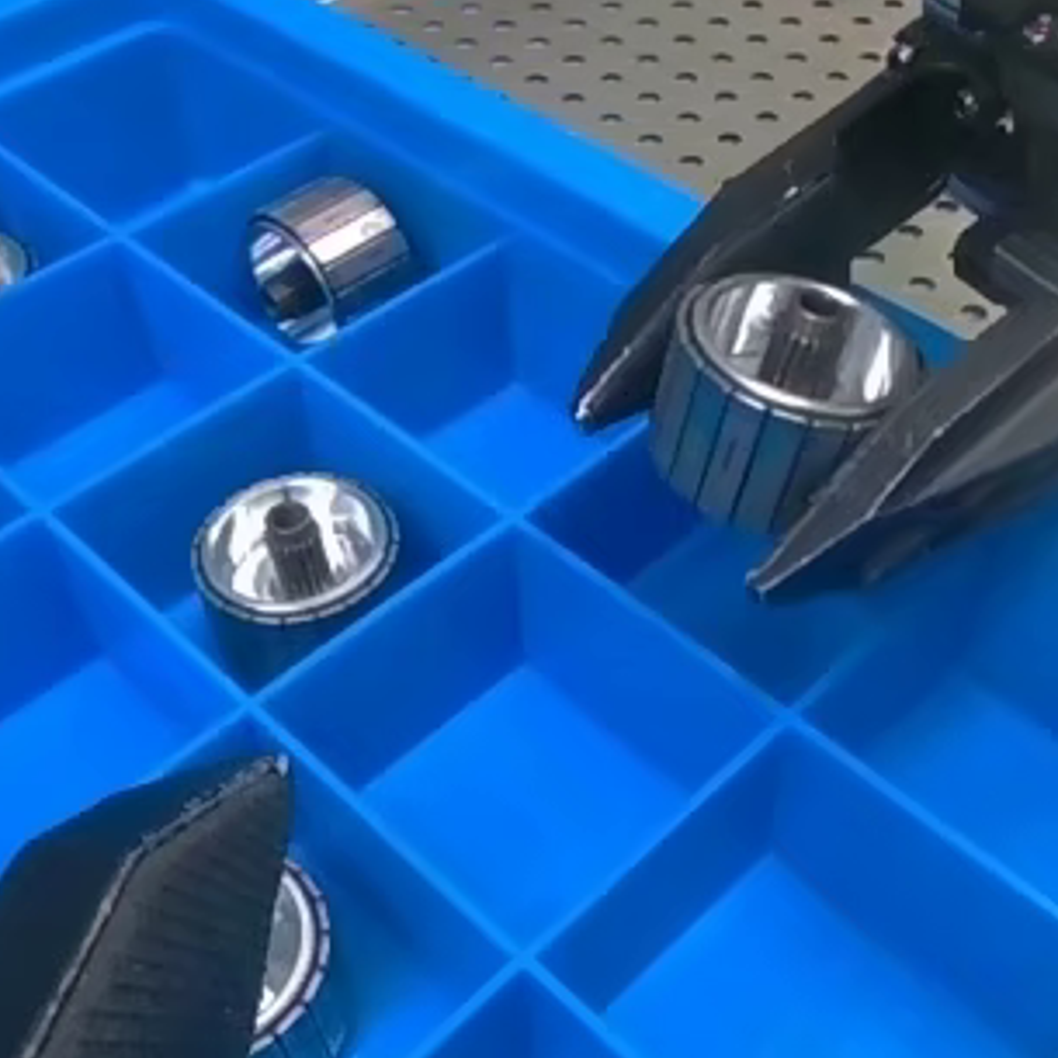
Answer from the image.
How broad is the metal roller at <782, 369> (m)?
The real-world width of the metal roller at <782, 369> is close to 0.037 meters.
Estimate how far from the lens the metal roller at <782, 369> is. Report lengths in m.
The metal roller at <782, 369> has a depth from the camera of 0.192 meters.
